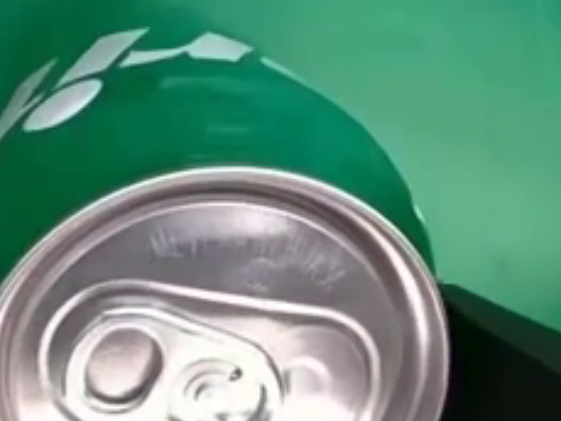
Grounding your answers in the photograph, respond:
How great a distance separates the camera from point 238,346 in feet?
0.292

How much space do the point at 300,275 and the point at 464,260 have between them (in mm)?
150

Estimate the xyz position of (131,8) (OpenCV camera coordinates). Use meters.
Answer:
(-0.034, -0.047, 0.180)

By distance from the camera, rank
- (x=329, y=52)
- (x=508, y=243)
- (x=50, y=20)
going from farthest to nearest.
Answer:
(x=508, y=243)
(x=329, y=52)
(x=50, y=20)

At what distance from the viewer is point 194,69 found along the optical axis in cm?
9.8

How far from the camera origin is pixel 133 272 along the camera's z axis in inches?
3.29

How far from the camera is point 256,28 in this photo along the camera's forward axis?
19.0 cm

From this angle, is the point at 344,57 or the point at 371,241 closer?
the point at 371,241

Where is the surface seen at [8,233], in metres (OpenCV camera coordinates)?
(-0.030, 0.003, 0.083)

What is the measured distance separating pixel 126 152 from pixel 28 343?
0.023m

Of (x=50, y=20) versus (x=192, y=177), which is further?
(x=50, y=20)

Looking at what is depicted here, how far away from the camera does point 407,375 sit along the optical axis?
0.313 ft

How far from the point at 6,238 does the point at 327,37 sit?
0.128 meters

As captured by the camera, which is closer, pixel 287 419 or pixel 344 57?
pixel 287 419

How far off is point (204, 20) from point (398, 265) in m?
0.111

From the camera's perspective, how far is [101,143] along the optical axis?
8.6 centimetres

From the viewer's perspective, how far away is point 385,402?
0.096 m

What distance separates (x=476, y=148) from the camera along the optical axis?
0.721ft

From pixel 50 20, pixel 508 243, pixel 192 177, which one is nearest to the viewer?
pixel 192 177

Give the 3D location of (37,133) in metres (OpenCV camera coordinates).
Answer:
(-0.029, -0.009, 0.093)

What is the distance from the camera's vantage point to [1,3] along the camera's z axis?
0.559 feet
